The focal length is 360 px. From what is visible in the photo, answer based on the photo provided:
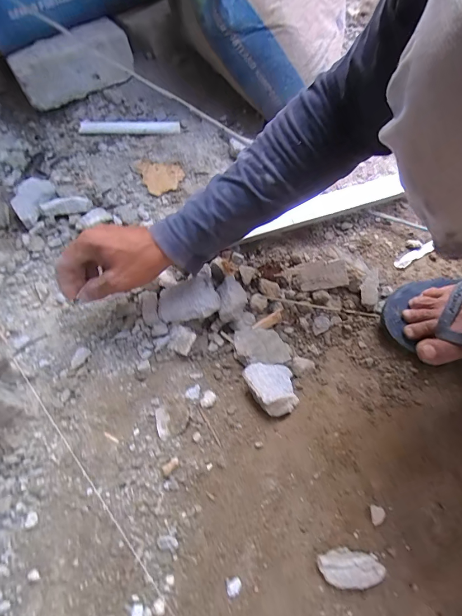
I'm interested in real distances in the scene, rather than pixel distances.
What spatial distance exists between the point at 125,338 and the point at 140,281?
4.35 inches

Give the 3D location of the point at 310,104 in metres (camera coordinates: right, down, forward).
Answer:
(0.083, -0.213, 0.363)

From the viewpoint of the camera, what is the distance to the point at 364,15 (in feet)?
2.976

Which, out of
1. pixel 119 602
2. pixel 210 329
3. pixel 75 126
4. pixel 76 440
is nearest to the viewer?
pixel 119 602

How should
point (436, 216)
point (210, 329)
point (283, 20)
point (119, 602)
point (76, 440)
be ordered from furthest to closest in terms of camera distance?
1. point (283, 20)
2. point (210, 329)
3. point (76, 440)
4. point (119, 602)
5. point (436, 216)

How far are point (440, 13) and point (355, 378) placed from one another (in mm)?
377

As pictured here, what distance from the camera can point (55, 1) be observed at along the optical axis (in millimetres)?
597

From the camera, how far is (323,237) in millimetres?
569

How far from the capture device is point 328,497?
1.243 ft

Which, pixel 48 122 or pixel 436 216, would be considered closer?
pixel 436 216

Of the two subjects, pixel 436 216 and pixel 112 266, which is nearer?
pixel 436 216

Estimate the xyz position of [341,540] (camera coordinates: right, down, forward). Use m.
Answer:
(0.110, 0.231, 0.361)

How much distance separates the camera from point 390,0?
0.236 m

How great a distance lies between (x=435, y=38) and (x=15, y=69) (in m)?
0.738

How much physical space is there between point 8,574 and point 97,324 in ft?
0.907

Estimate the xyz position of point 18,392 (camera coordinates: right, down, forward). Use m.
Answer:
(-0.258, 0.102, 0.443)

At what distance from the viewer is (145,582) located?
1.184 feet

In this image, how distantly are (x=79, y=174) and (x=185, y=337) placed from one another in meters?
0.385

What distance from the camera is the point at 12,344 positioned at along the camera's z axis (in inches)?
18.79

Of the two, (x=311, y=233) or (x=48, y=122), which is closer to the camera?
(x=311, y=233)

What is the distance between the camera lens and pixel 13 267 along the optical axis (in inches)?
21.07

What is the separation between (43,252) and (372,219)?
52.2 centimetres

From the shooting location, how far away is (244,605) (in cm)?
34.8
